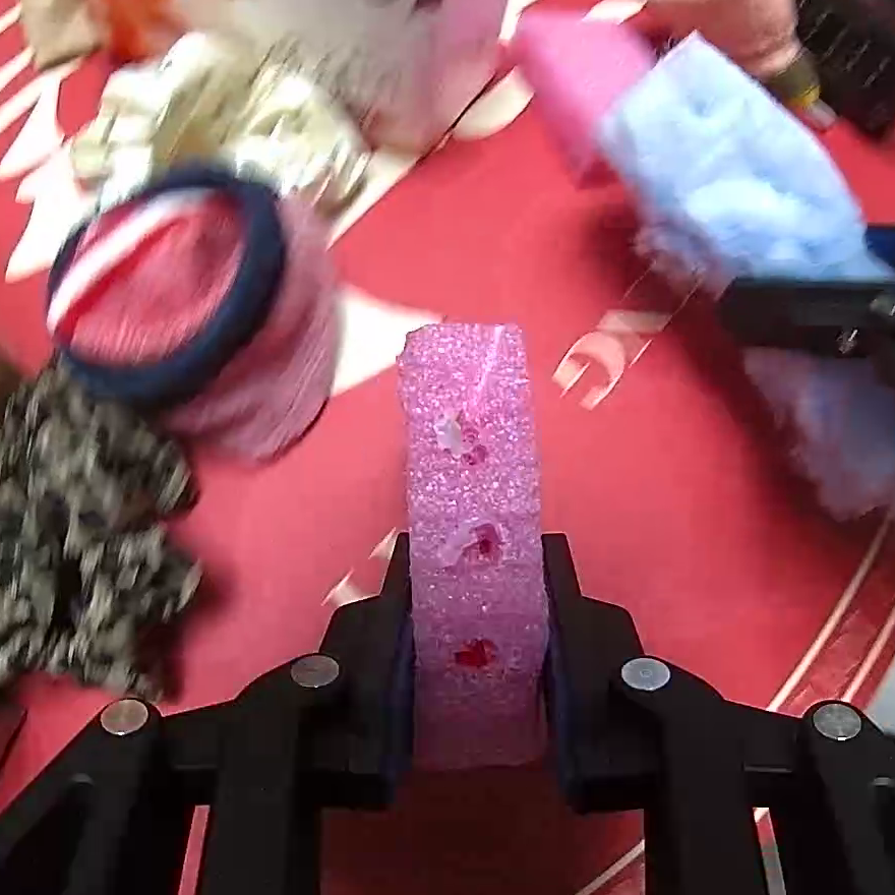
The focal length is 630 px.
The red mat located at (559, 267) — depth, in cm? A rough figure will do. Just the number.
20
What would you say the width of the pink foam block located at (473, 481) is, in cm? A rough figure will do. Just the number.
2
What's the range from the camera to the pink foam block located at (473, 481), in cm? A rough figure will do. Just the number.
9
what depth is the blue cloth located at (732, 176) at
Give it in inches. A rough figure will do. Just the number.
6
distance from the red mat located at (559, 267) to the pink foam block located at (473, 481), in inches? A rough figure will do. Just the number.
5
